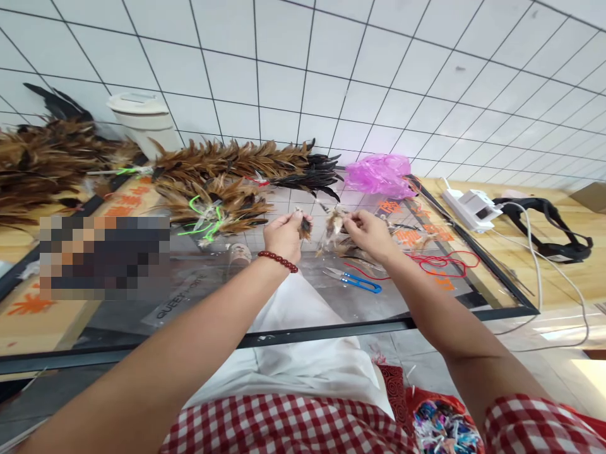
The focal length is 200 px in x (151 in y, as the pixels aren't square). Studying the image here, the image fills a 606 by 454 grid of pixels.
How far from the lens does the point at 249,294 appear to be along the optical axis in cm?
25.1

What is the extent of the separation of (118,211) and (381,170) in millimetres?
566

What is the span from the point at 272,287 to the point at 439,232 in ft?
1.462

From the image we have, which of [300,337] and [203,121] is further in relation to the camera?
[203,121]

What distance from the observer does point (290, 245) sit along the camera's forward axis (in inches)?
11.66

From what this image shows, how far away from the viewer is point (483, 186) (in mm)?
768

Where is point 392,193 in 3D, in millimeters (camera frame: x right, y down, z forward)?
(259, -129, 550)

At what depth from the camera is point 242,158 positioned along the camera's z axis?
1.593ft

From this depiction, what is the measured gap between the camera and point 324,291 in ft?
3.681

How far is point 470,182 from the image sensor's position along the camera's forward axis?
0.759 meters

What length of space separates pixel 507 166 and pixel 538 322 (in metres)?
1.408

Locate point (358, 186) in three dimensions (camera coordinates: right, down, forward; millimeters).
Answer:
(158, -152, 548)

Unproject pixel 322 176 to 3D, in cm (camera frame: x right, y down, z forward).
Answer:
(4.9, -16.4, 49.3)

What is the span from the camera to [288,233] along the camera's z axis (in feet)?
0.997

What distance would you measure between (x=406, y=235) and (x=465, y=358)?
28.9 centimetres

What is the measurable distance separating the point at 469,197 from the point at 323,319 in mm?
578

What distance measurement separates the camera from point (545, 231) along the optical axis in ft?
1.799

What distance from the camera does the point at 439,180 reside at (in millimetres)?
722

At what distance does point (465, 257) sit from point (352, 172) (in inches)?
15.28
